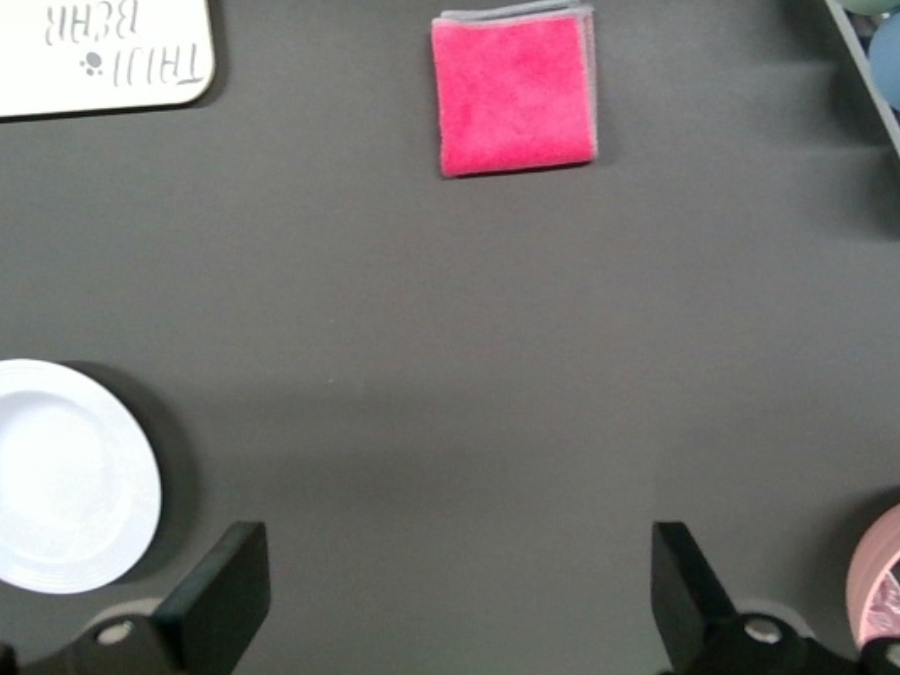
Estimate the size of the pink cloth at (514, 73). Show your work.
Real span ≈ 12.1 cm
Edge pixels: (510, 7), (521, 168)
Apparent span = sqrt((521 - 510)^2 + (168 - 7)^2) = 161 px
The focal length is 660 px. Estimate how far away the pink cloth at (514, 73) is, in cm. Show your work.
Distance = focal length * real span / apparent span = 660 * 12.1 / 161 = 49.6 cm
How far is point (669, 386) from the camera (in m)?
0.548
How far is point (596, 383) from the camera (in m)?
0.552
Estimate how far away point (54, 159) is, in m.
0.555
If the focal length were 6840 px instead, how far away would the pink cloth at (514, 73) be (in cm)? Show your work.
Distance = focal length * real span / apparent span = 6840 * 12.1 / 161 = 514.1 cm
